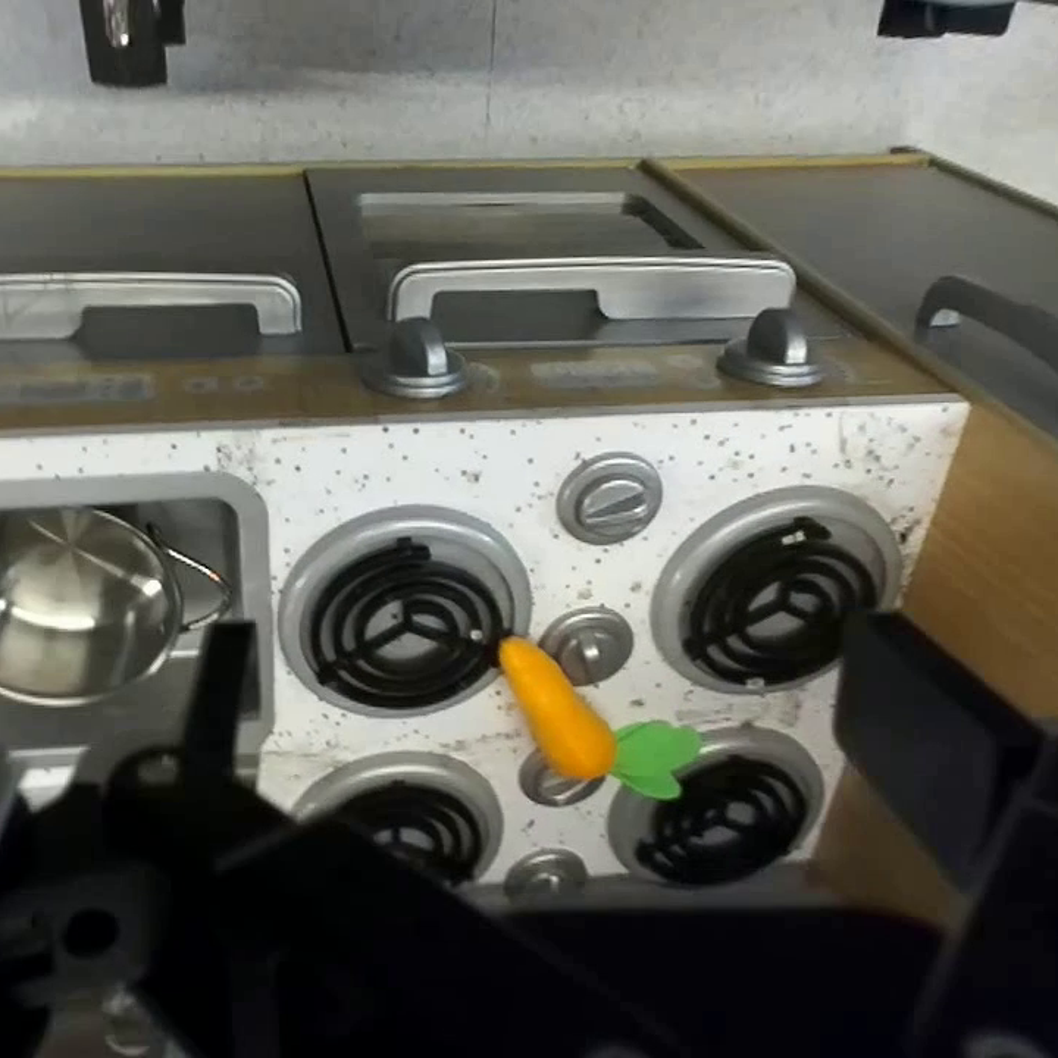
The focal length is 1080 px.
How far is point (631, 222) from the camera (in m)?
0.81
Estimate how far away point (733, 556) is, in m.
0.55
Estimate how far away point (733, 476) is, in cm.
53.3
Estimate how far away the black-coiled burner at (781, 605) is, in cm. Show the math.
Physical size ≈ 9.3 cm
Edge pixels: (715, 675), (838, 546)
Apparent size = √((838 - 715)² + (675 - 546)²) = 178 px
Depth = focal length × physical size / apparent size = 1080 × 9.3 / 178 = 56.4 cm
